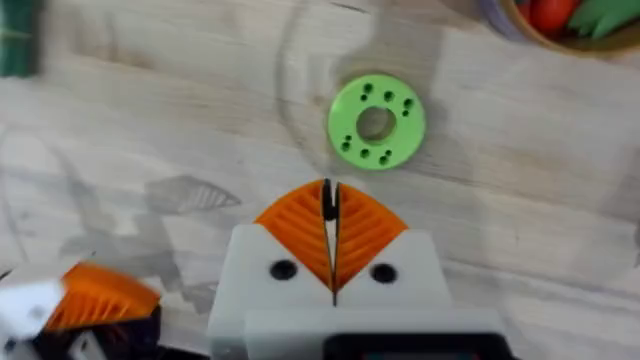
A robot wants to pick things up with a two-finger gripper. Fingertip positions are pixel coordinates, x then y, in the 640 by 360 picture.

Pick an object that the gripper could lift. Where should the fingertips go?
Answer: [[374, 115], [405, 166]]

